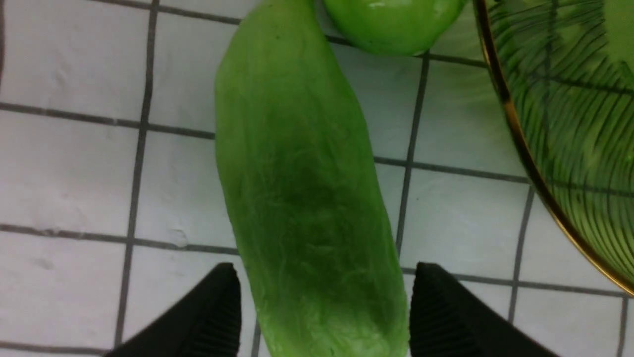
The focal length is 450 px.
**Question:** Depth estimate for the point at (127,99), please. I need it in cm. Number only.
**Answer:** 15.3

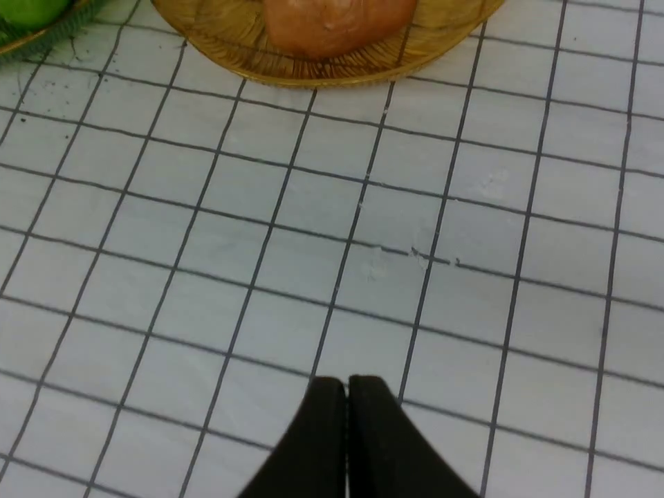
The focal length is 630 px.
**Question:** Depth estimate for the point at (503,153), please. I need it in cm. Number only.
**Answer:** 37.9

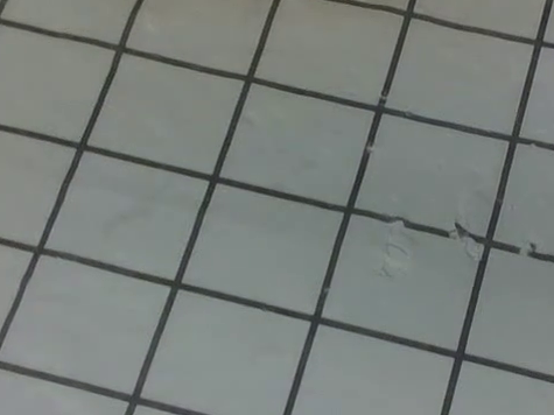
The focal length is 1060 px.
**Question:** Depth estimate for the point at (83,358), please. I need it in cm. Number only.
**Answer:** 34.6

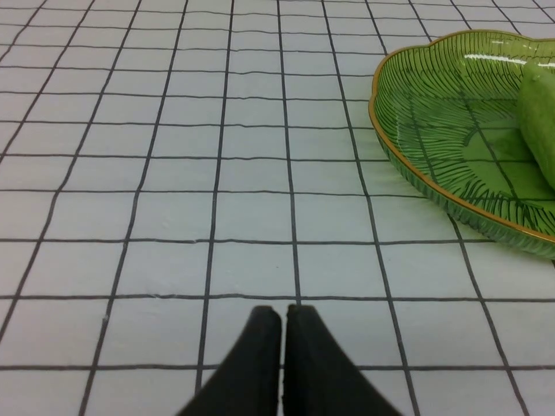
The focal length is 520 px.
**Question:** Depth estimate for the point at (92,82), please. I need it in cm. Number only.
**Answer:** 42.3

